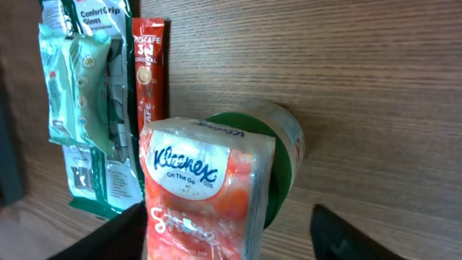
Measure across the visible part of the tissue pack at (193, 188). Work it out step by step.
True size ≈ 5.3 cm
Edges: (145, 188), (268, 188)
Size in the image = 268 - 145 = 123 px
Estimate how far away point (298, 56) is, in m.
0.168
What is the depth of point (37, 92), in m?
0.323
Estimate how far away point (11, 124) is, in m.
0.375
